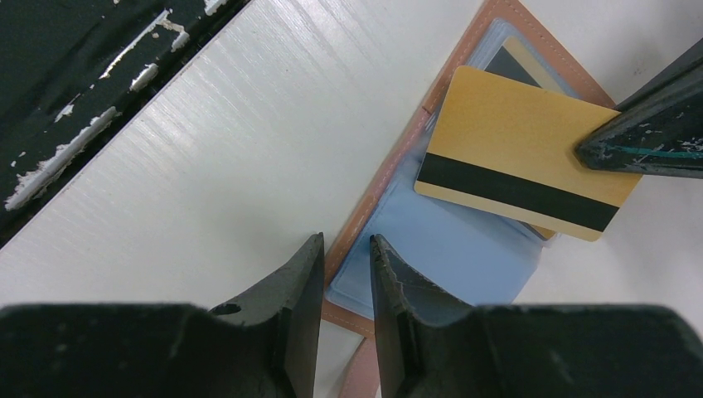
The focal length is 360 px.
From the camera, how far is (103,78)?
0.377 ft

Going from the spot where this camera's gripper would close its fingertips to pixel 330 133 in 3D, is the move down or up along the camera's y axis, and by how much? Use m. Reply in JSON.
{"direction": "up", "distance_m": 0.043}

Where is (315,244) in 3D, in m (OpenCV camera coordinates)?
(-0.012, 0.016, 0.129)

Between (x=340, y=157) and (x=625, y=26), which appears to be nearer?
(x=340, y=157)

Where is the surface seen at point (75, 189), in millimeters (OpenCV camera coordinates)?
(-93, -4, 121)

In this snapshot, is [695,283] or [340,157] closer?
[340,157]

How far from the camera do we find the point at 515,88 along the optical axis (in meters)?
0.138

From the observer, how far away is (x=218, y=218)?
13.8 cm

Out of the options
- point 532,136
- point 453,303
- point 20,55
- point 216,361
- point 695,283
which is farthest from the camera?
point 695,283

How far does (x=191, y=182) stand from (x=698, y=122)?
180 millimetres

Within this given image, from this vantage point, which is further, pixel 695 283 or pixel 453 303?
pixel 695 283

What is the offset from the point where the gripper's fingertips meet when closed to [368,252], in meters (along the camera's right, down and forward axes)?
(0.010, 0.006, 0.006)

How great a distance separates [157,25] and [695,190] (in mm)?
301

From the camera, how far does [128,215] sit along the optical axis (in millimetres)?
128

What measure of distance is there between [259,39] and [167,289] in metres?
0.101

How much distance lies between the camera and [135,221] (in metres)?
0.129

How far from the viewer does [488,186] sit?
0.495 ft

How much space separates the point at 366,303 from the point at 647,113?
129 mm

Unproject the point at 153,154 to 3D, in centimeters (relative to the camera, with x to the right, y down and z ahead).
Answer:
(-6.9, -1.6, 12.5)

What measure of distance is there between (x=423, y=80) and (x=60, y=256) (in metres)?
0.151

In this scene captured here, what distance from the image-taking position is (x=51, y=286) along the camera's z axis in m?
0.127

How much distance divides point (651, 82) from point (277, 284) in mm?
155

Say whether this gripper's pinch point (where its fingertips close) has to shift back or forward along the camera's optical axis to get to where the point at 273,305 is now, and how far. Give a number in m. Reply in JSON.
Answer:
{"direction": "back", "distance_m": 0.072}

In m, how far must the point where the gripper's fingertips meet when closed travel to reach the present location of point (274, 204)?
0.033

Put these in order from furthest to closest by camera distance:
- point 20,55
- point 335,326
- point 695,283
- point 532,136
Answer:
point 695,283 > point 335,326 > point 532,136 > point 20,55

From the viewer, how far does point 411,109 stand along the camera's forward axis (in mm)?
149

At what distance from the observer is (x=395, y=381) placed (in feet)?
0.239
